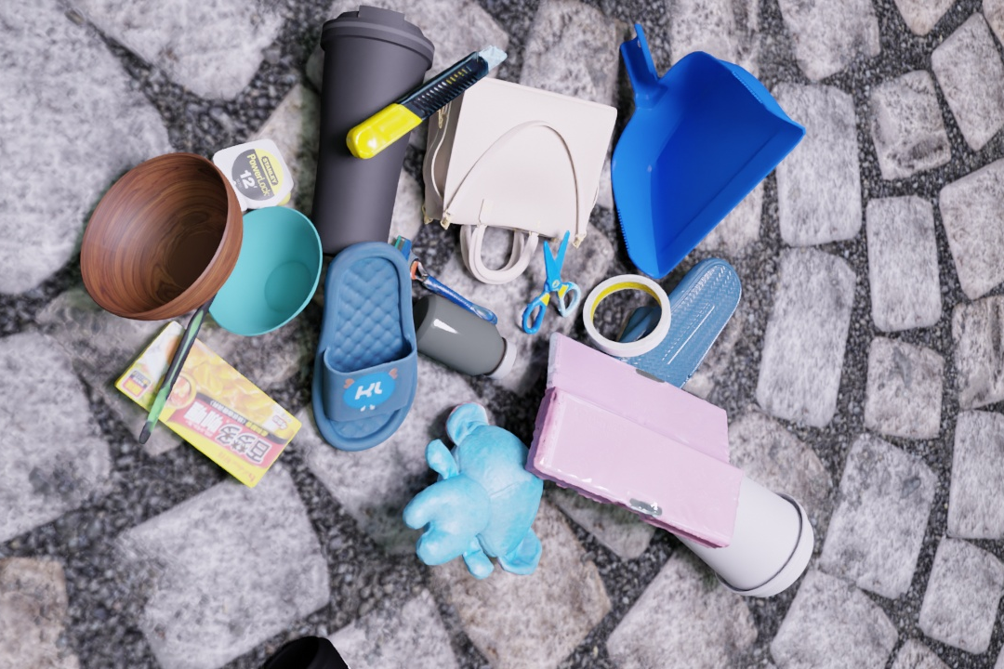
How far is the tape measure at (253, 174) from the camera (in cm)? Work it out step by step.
Opposite edges: (241, 144), (272, 206)
True span parallel to the image plane ≈ 6.5 cm
Span in the image = sqrt((272 - 241)^2 + (206 - 144)^2) = 69 px
Focal length ≈ 850 px
Depth = focal length * true span / span in the image = 850 * 6.5 / 69 = 80.1 cm
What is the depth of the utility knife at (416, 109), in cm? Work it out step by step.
Opposite edges: (349, 151), (502, 49)
True span parallel to the image plane ≈ 16.4 cm
Span in the image = sqrt((502 - 349)^2 + (151 - 49)^2) = 184 px
Depth = focal length * true span / span in the image = 850 * 16.4 / 184 = 75.8 cm
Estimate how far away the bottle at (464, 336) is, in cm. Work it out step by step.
Opposite edges: (413, 313), (513, 364)
True span parallel to the image plane ≈ 11.3 cm
Span in the image = sqrt((513 - 413)^2 + (364 - 313)^2) = 112 px
Depth = focal length * true span / span in the image = 850 * 11.3 / 112 = 85.8 cm
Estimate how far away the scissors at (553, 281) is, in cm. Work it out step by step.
Opposite edges: (566, 232), (535, 333)
True span parallel to the image plane ≈ 11.2 cm
Span in the image = sqrt((566 - 535)^2 + (333 - 232)^2) = 106 px
Depth = focal length * true span / span in the image = 850 * 11.2 / 106 = 89.8 cm
